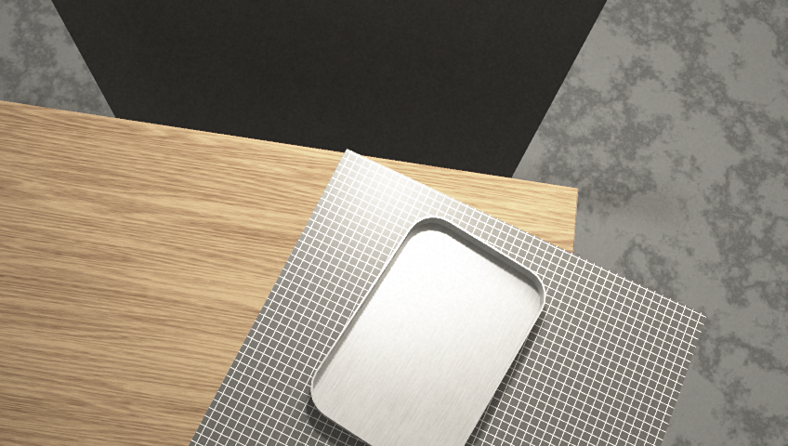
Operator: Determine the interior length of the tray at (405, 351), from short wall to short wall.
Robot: 29 cm
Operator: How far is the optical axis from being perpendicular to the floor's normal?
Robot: 71°
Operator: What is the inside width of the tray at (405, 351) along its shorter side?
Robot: 19 cm
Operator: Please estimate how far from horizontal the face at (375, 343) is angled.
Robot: 0°
